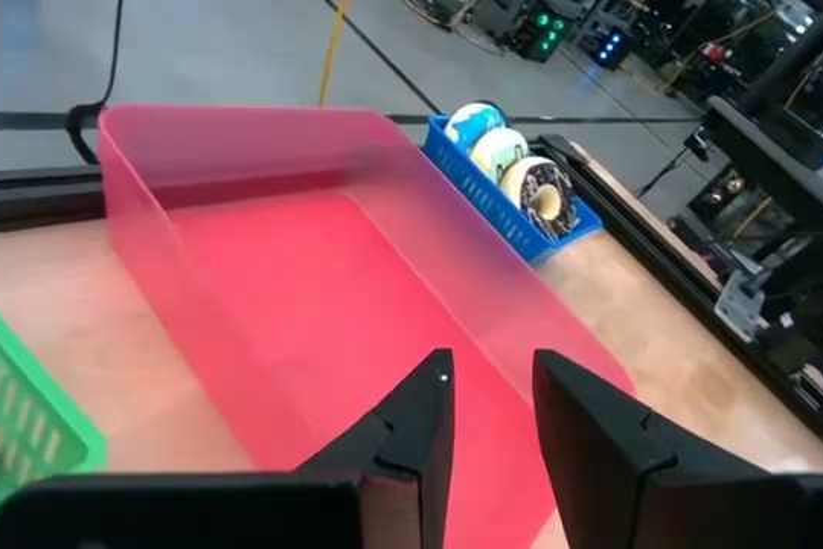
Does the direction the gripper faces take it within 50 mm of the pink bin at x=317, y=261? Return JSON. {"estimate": false}
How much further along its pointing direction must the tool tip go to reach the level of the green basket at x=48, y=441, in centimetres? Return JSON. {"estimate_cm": 2.9}
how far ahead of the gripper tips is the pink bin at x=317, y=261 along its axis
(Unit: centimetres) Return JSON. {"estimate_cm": 20.3}
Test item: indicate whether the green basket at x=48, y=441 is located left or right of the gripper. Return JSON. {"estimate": "left"}
